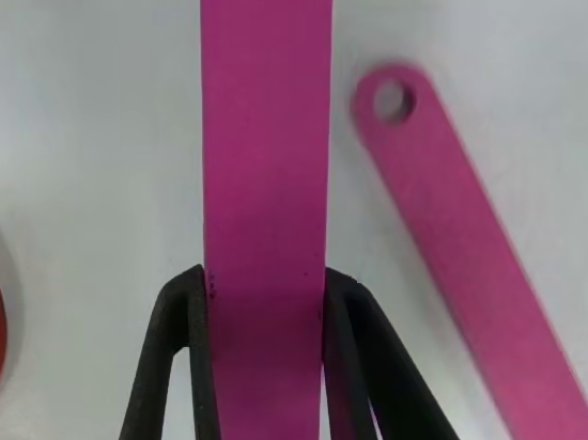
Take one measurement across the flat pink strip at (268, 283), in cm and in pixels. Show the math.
Real size: about 2.1 cm
Edge pixels: (205, 283), (324, 283)
Apparent size = 324 - 205 = 119 px
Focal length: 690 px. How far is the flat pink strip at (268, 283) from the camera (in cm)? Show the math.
Depth = focal length * real size / apparent size = 690 * 2.1 / 119 = 12.2 cm
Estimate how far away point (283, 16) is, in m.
0.107
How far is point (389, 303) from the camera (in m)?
0.161
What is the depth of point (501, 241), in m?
0.154
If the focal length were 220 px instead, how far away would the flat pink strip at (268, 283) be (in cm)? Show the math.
Depth = focal length * real size / apparent size = 220 * 2.1 / 119 = 3.9 cm
